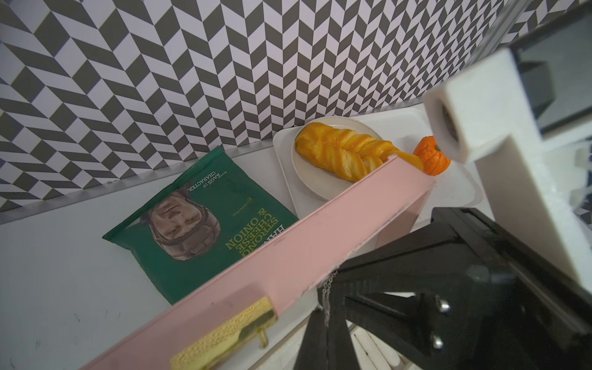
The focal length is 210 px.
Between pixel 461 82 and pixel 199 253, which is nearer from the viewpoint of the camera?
pixel 461 82

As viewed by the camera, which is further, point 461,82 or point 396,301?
point 396,301

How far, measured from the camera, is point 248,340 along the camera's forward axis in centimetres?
7.3

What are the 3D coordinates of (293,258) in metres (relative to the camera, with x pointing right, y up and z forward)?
(-0.007, -0.026, 0.092)

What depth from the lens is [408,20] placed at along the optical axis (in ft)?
1.225

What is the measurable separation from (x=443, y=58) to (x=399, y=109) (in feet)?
0.482

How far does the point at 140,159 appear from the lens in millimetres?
343

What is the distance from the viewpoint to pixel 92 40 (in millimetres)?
218

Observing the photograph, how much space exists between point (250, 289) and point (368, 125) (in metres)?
0.476

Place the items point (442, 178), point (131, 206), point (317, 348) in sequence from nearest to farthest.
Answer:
point (317, 348) → point (131, 206) → point (442, 178)

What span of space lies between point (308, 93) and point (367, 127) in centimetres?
15.0

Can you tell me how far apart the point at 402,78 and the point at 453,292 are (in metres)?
0.508

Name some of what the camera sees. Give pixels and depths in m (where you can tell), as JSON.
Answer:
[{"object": "jewelry chain", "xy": [326, 298]}, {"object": "braided pastry", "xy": [345, 151], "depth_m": 0.380}, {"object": "white tray", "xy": [400, 122], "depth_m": 0.508}, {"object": "lid", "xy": [320, 230], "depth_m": 0.100}, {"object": "green crisp bag", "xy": [204, 217], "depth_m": 0.322}, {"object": "pale plate", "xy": [307, 182], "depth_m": 0.388}]

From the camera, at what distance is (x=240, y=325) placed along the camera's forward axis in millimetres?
72

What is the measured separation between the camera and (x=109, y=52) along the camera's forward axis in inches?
9.07

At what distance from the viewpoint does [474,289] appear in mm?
87

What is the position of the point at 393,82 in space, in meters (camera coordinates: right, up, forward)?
(0.190, 0.245, 0.476)

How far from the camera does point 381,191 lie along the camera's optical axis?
0.371ft
